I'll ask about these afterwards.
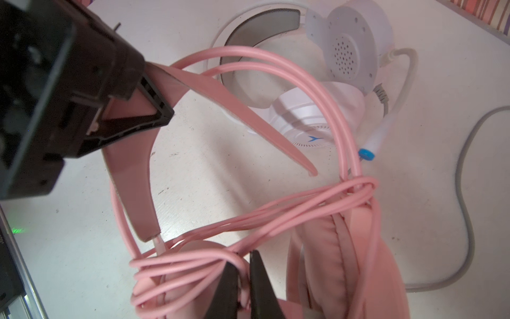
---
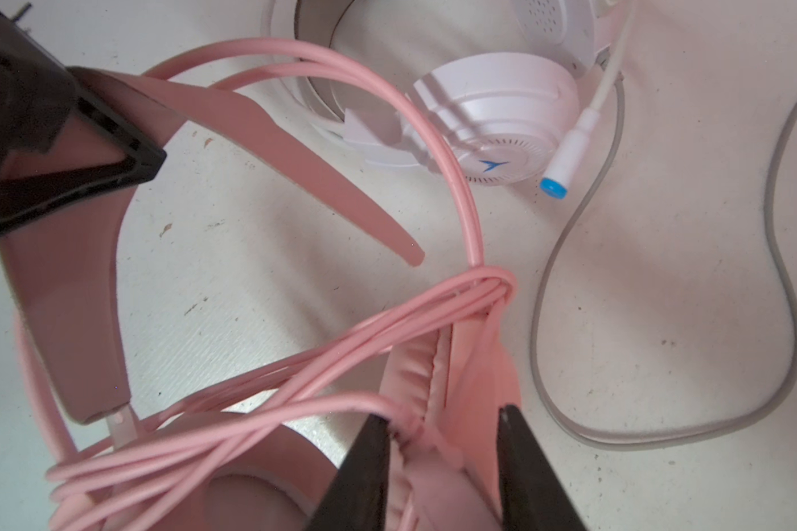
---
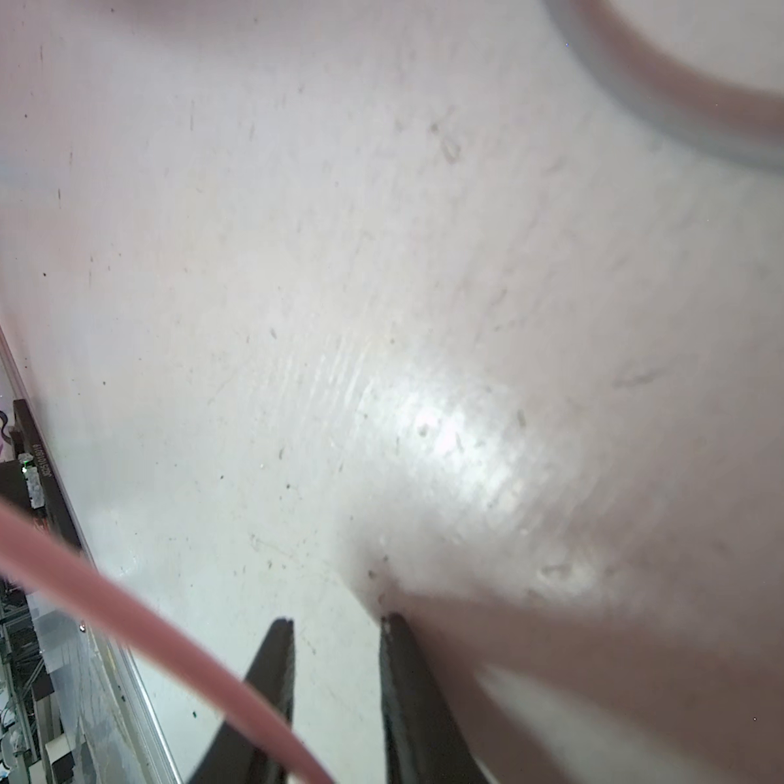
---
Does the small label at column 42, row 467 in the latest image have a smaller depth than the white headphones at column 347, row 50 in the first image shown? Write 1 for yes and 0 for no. 0
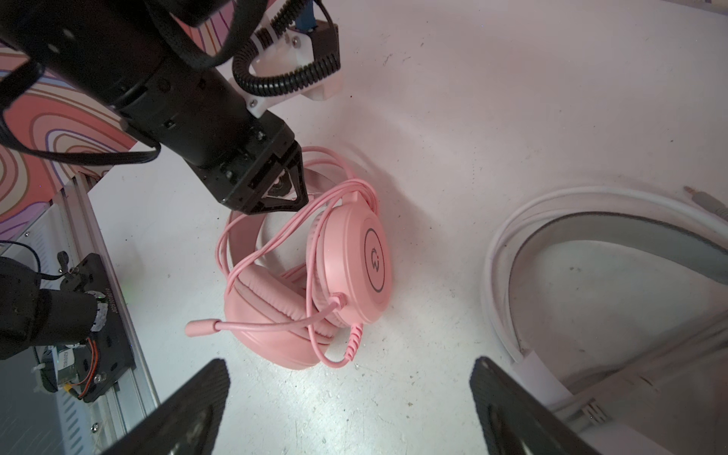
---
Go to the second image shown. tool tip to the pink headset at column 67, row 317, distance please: 6 inches.
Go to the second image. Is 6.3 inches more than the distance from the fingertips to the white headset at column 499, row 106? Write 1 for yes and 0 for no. 1
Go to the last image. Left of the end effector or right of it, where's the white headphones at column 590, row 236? Right.
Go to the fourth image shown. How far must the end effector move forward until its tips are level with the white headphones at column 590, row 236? 5 inches.
